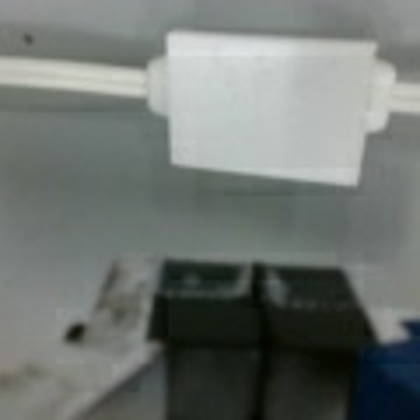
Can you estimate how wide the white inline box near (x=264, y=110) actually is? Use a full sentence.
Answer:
The white inline box near (x=264, y=110) is approximately 0.030 m in width.
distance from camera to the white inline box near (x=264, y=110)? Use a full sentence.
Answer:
The z-distance from the camera to the white inline box near (x=264, y=110) is 0.115 m.
